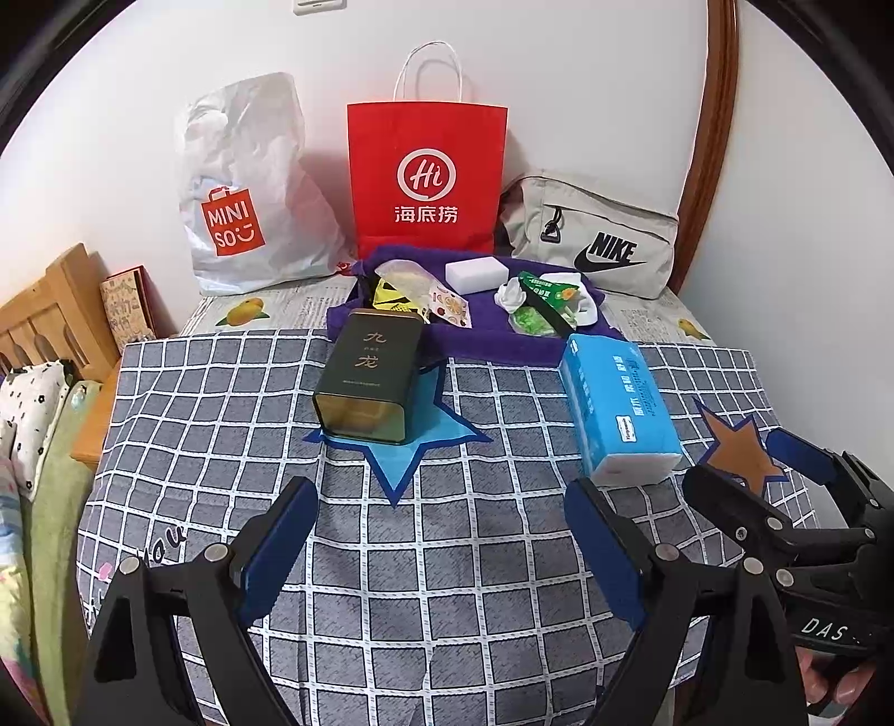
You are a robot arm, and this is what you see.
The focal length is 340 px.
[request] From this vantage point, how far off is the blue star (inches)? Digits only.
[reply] 12.2
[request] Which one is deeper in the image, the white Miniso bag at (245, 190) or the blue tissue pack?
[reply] white Miniso bag
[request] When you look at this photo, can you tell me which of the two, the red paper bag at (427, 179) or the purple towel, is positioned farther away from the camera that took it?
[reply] red paper bag
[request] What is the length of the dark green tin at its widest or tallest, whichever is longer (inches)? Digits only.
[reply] 5.2
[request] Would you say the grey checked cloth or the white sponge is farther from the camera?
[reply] white sponge
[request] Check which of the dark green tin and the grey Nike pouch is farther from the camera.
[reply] grey Nike pouch
